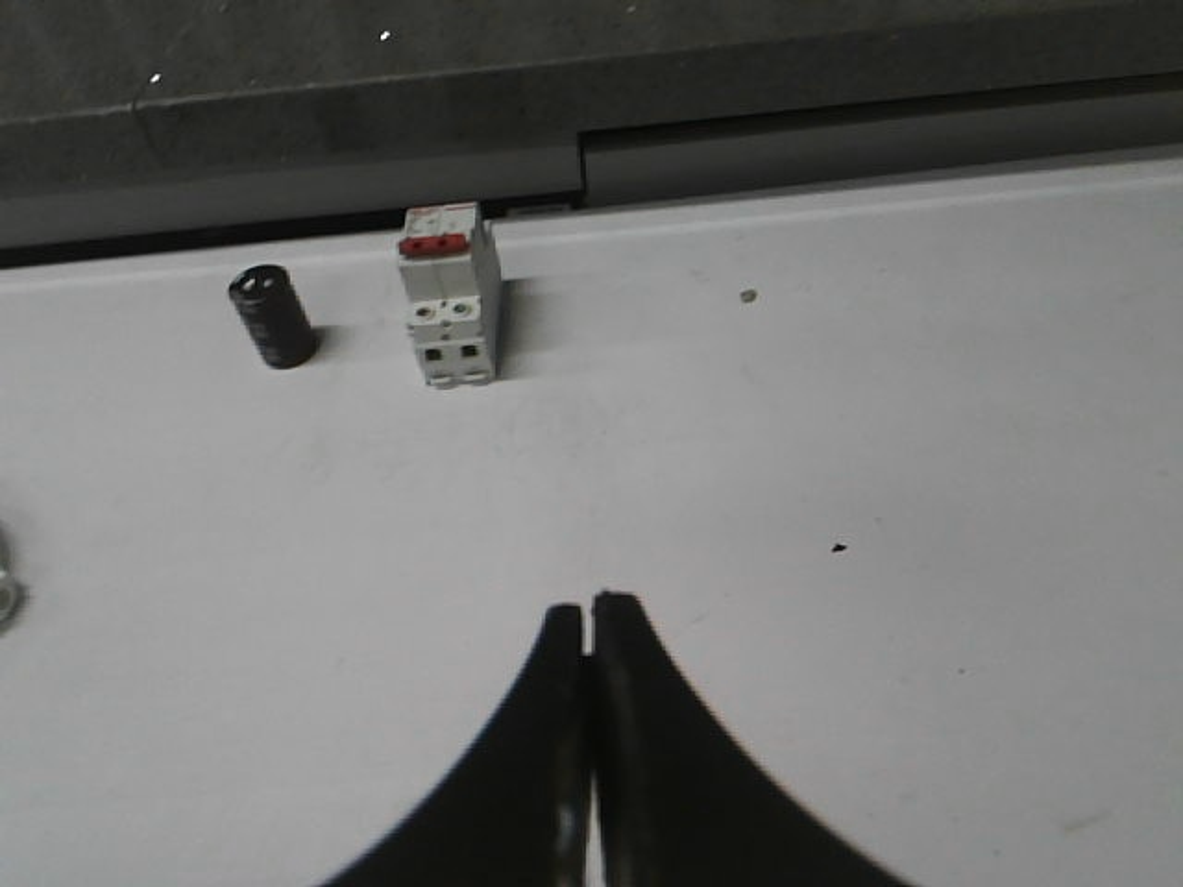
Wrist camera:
the black cylinder measured width = 2.8 centimeters.
